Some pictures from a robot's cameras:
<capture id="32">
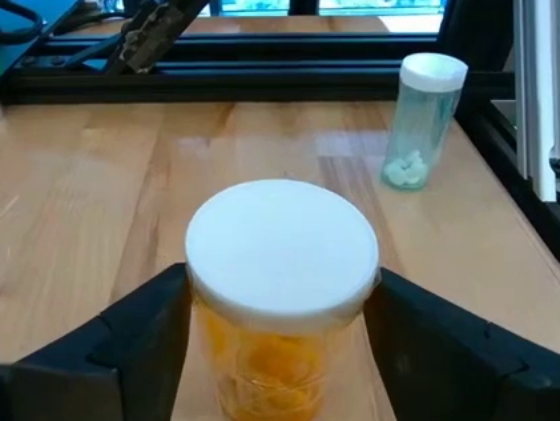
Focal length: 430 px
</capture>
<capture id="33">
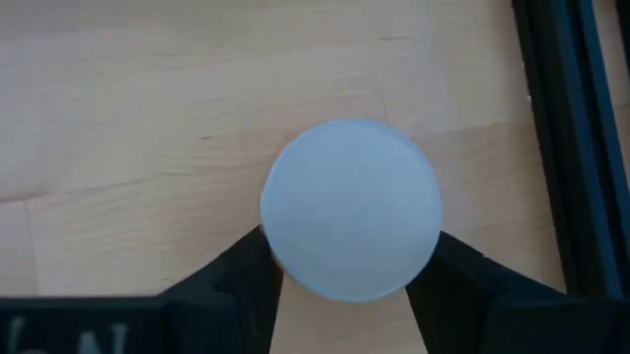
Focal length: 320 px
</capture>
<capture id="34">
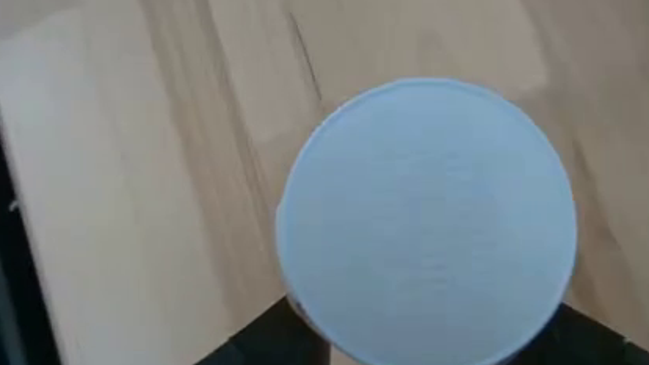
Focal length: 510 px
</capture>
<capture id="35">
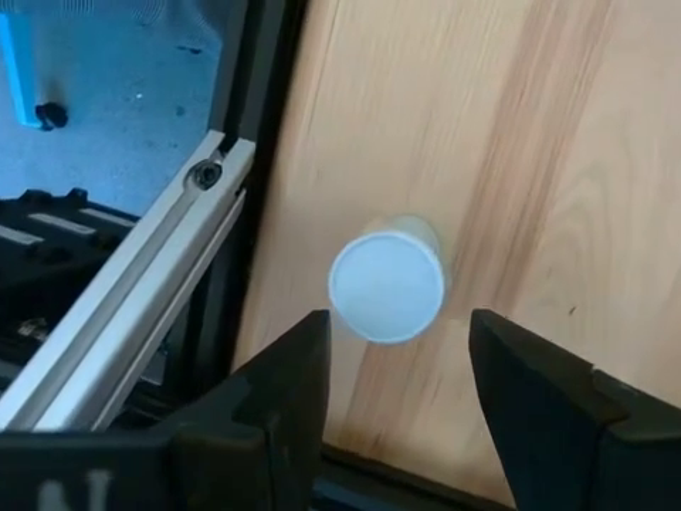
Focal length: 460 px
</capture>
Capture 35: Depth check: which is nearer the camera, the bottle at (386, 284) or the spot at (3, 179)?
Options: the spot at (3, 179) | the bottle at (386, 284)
the bottle at (386, 284)
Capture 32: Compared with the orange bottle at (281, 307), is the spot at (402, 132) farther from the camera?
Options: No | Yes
Yes
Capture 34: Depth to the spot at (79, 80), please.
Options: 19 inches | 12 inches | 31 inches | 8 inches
8 inches
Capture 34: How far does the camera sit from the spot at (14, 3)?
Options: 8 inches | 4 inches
8 inches
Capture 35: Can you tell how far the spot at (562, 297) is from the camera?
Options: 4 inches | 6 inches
6 inches
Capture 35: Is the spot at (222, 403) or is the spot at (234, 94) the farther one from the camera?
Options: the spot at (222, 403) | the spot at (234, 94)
the spot at (234, 94)
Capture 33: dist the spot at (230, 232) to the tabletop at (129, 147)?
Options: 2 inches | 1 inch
2 inches
